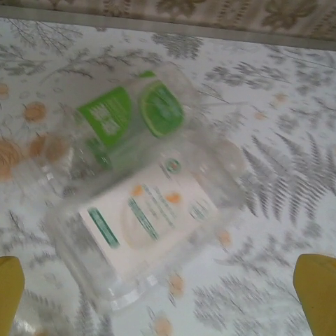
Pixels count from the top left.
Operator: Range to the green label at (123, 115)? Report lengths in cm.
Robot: About 20.7 cm from the camera.
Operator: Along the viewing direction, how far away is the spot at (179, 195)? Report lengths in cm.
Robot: The spot at (179, 195) sits about 20.5 cm away.
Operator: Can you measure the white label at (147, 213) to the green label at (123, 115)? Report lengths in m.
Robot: Roughly 0.076 m.
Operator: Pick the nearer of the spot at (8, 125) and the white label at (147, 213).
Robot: The white label at (147, 213), it seems.
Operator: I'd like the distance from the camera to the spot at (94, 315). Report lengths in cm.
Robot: The spot at (94, 315) sits about 21.3 cm away.
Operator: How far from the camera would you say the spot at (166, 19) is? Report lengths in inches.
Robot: The spot at (166, 19) sits about 13.4 in away.
